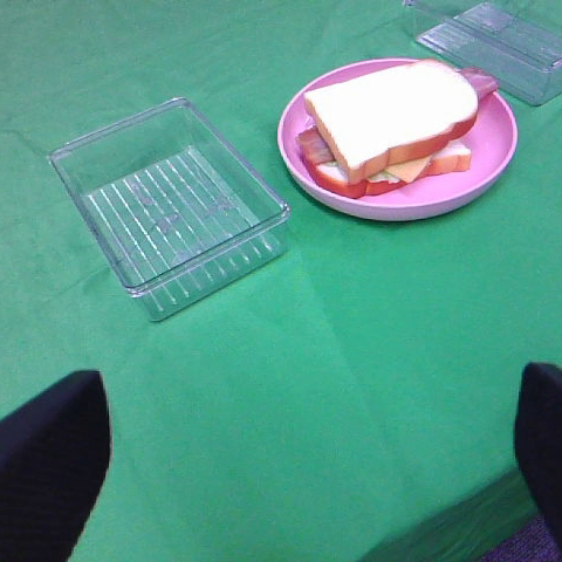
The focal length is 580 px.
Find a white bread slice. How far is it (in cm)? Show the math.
Location: (391, 116)
Edge pixels: (326, 139), (471, 85)
Apparent span = √((471 - 326)² + (139 - 85)²) = 155 px
Physical span ≈ 14.0 cm
Distance from the camera = focal length · physical span / apparent span = 580 · 14.0 / 155 = 52.4 cm
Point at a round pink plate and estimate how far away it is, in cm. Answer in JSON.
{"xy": [433, 196], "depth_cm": 49.7}
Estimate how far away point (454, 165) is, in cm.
50.9
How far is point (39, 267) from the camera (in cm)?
48.2
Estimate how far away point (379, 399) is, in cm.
38.4
